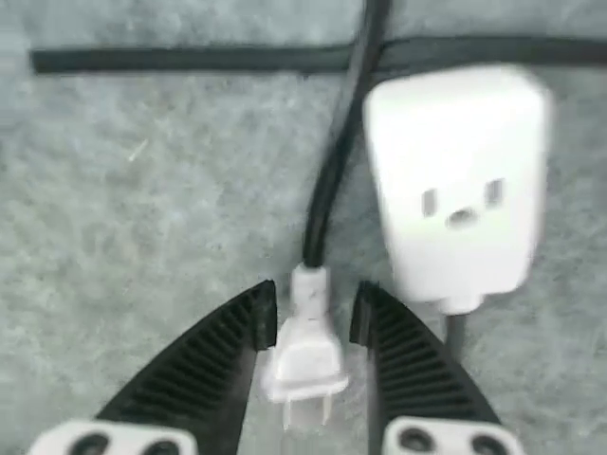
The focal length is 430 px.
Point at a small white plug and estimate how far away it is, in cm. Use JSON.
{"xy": [304, 370], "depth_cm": 11.7}
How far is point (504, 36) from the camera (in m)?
0.09
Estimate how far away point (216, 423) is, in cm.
7.9
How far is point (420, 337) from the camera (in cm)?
10.0
